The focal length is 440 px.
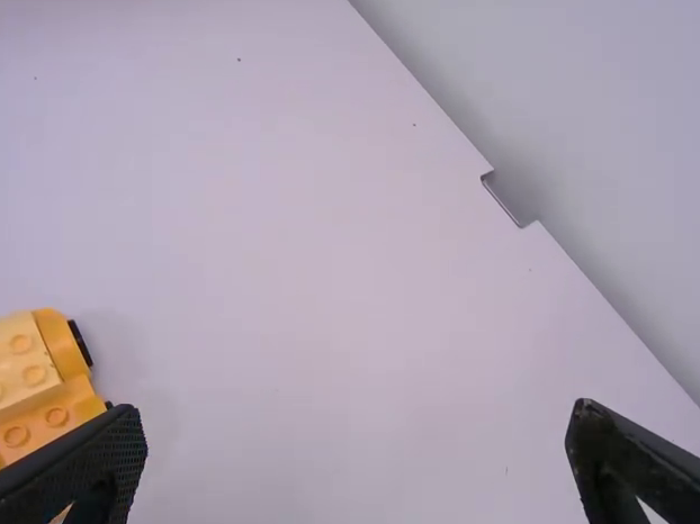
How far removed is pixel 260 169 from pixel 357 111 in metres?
0.127

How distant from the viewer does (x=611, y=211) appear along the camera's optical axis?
39.9 centimetres

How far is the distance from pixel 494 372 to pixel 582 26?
292 millimetres

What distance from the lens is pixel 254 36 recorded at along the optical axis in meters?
0.419

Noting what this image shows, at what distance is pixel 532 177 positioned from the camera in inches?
17.54

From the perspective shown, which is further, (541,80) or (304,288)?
(541,80)

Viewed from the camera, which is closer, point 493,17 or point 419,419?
point 419,419

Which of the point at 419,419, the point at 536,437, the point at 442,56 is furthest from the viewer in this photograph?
the point at 442,56

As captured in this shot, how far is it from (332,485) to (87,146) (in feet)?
0.888

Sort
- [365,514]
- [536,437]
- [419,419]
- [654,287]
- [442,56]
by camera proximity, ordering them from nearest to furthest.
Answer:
[365,514] → [419,419] → [536,437] → [654,287] → [442,56]

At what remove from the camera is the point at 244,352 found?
268mm

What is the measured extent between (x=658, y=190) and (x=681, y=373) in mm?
176

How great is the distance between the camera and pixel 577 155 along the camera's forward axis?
0.404 metres

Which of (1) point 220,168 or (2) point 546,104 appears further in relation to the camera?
(2) point 546,104

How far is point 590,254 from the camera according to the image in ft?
1.408

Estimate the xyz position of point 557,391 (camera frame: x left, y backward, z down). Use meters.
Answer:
(-0.160, -0.336, 0.100)

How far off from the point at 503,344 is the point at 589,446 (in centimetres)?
26.6

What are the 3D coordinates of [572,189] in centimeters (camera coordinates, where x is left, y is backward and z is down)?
(-21.2, -41.9, -6.9)

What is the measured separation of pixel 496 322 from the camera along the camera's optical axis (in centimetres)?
34.9

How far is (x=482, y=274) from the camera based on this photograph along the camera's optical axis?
1.212ft

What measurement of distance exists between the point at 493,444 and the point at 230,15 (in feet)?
1.433

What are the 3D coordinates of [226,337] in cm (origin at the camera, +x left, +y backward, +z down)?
(7.5, -26.9, 4.6)

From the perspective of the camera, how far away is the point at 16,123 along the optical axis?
0.290m
